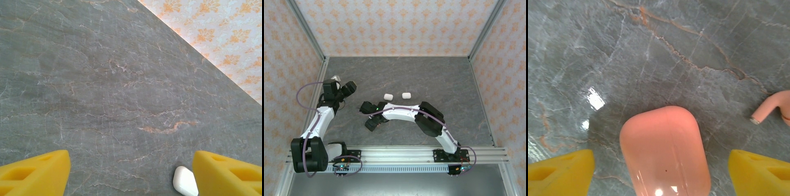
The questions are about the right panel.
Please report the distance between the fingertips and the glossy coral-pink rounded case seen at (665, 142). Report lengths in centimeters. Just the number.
1.6
